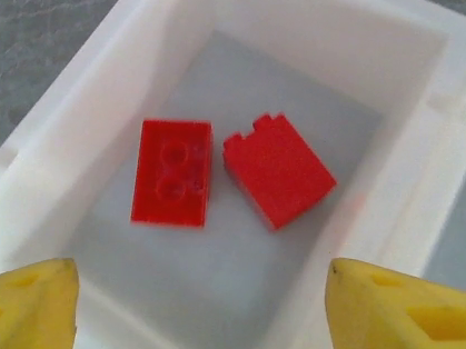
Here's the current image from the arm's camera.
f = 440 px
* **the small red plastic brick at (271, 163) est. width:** 3.3 cm
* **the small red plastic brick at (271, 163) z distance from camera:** 18.2 cm
